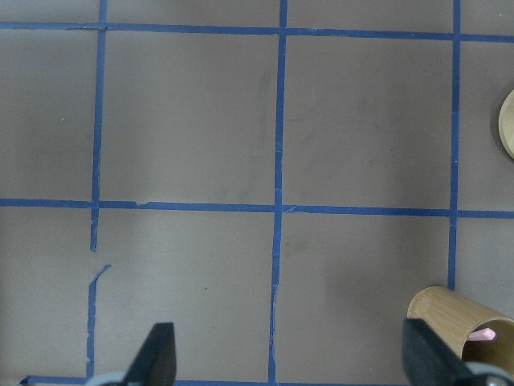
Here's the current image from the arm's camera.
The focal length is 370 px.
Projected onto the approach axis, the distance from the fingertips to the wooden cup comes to 247 mm.
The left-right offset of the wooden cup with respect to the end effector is 205 mm to the right.
